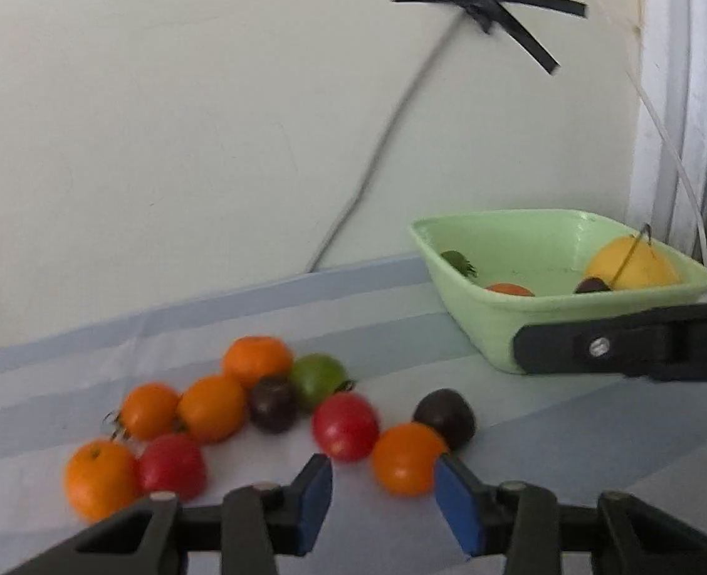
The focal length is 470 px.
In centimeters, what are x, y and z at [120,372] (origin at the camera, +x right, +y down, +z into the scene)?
(-15.5, 5.0, 27.8)

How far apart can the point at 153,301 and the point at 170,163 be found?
0.396 feet

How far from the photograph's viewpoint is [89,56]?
0.963 feet

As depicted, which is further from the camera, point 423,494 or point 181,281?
point 181,281

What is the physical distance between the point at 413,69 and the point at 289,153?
0.133 meters

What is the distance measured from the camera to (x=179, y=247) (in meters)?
0.381

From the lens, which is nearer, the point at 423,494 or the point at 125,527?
the point at 125,527

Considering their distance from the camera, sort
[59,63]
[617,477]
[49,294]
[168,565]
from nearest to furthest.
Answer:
[168,565], [617,477], [59,63], [49,294]

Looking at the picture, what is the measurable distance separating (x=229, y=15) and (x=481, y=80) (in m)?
0.236

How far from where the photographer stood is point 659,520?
7.0cm

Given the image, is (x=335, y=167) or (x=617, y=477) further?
(x=335, y=167)

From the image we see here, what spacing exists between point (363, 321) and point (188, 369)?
0.119 meters

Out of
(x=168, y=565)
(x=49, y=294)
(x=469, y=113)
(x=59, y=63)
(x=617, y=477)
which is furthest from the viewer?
(x=469, y=113)

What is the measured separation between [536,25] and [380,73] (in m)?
0.183

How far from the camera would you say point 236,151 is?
0.367 metres

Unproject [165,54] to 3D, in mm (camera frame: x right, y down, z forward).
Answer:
(-149, -188, 316)

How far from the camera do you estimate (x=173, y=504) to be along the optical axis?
87 mm

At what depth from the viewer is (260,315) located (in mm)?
338

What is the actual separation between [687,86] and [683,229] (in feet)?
0.619

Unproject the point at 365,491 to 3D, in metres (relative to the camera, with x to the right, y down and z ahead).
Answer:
(0.004, 0.081, 0.175)

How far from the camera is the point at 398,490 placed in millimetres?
164

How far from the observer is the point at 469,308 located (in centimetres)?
24.1

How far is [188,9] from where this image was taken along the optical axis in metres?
0.307
